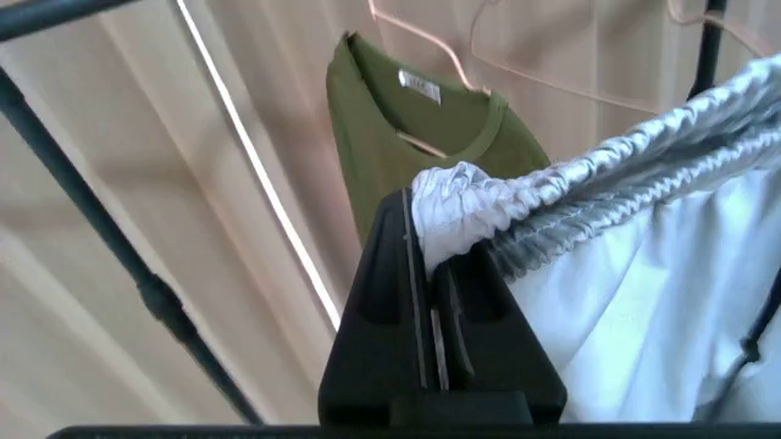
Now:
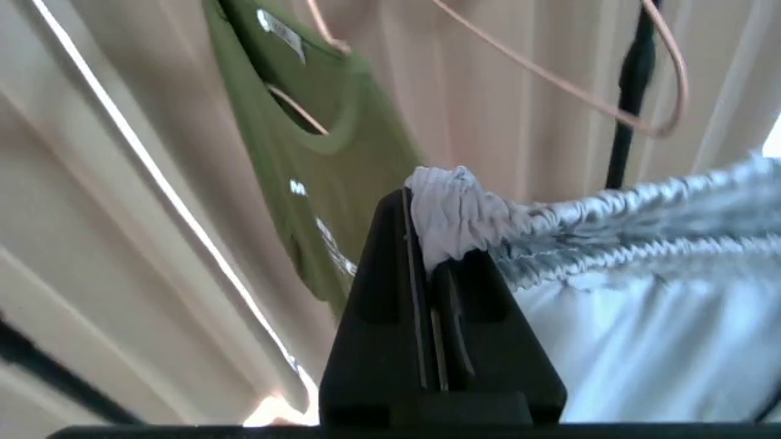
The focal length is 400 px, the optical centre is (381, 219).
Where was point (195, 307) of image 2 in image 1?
[289, 327]
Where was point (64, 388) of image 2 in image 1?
[213, 373]
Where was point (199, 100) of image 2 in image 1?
[316, 145]
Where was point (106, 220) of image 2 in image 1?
[229, 244]
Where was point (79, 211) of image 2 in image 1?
[211, 236]
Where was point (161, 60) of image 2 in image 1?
[293, 114]
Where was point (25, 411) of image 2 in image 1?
[143, 412]
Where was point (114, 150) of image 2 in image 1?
[248, 185]
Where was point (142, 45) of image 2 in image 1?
[280, 104]
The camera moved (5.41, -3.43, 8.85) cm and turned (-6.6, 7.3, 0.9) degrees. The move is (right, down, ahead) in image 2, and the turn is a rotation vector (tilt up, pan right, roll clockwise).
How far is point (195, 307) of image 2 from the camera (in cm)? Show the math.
Same point in image 1: (289, 327)
Lens distortion: small
With the camera's turn undone = (289, 327) rotated by (6.6, -7.3, -0.9) degrees = (238, 284)
Disparity in x = 238 − 195 = 43 px
Pixels from centre = 238 − 381 = -143 px
Depth = (focal length × move right − pixels from centre × move ahead) / disparity = (400 × 5.41 − (-143) × 8.85) / 43 = (2164 − (-1265.55)) / 43 = 3429.55 / 43 = 79.8 cm
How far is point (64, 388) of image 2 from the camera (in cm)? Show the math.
Same point in image 1: (213, 373)
Lens distortion: small
With the camera's turn undone = (213, 373) rotated by (6.6, -7.3, -0.9) degrees = (159, 333)
Disparity in x = 159 − 64 = 95 px
Pixels from centre = 159 − 381 = -222 px
Depth = (focal length × move right − pixels from centre × move ahead) / disparity = (400 × 5.41 − (-222) × 8.85) / 95 = (2164 − (-1964.7)) / 95 = 4128.7 / 95 = 43.5 cm
